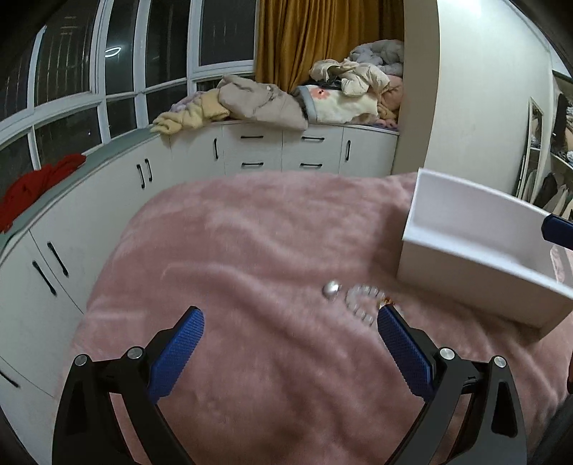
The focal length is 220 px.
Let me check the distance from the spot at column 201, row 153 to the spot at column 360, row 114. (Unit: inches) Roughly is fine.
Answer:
It comes to 38 inches.
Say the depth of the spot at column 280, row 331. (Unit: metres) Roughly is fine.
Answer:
The camera is 0.19 metres from the spot at column 280, row 331.
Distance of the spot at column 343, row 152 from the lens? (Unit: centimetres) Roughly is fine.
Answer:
Close to 122 centimetres.
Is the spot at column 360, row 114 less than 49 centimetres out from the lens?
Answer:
no
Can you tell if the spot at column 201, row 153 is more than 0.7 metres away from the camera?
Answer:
yes
